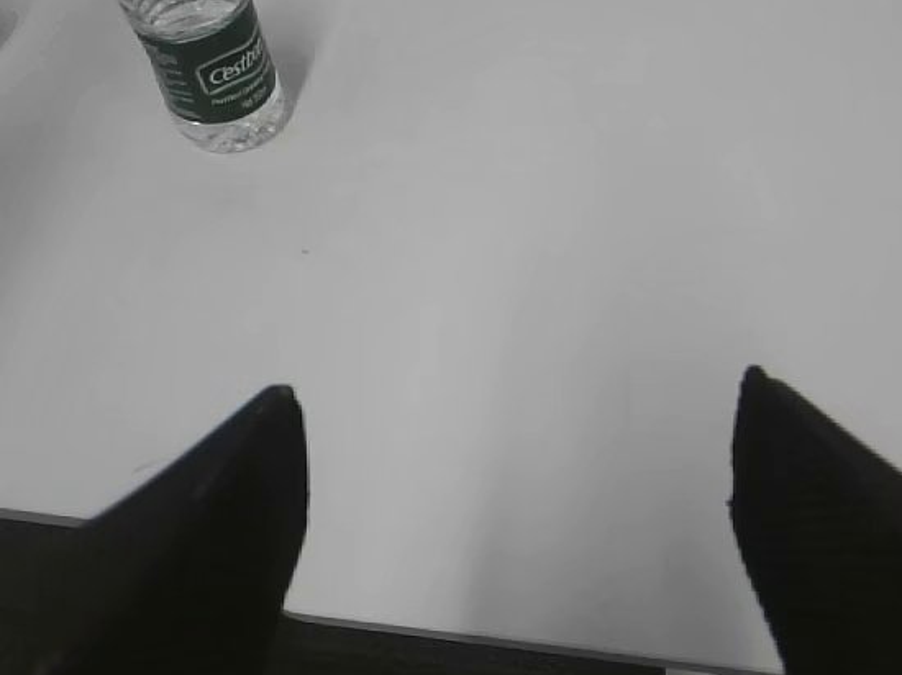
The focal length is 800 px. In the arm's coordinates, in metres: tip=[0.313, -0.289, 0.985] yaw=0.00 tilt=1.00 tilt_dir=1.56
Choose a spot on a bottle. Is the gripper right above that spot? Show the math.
Bottle: pixel (197, 43)
Spot straight below the gripper: (499, 644)
Error right in the picture ≈ -0.138 m
Error up in the picture ≈ 0.243 m
Picture right, in the arm's axes = (cos(yaw), sin(yaw)) = (cos(0.00), sin(0.00)) = (1.000, 0.000)
Picture up, in the arm's axes = (-sin(yaw), cos(yaw)) = (0.000, 1.000)
Move = error right * picture right + error up * picture up = -0.138 * (1.000, 0.000) + 0.243 * (0.000, 1.000) = (-0.138, 0.243) m
Target = tip + move = (0.313, -0.289) + (-0.138, 0.243) = (0.175, -0.046) m
Distance to move = sqrt((-0.138)^2 + 0.243^2) = 0.279 m
Lined up (within 0.02 m)? 0.279 >= 0.02, so no
